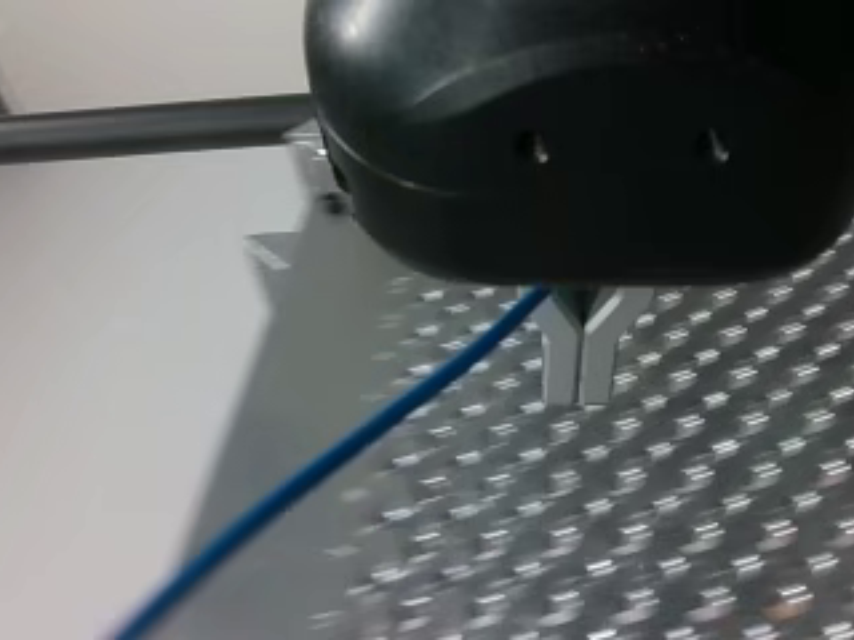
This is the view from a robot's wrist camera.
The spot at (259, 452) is 0.00 m above the table.
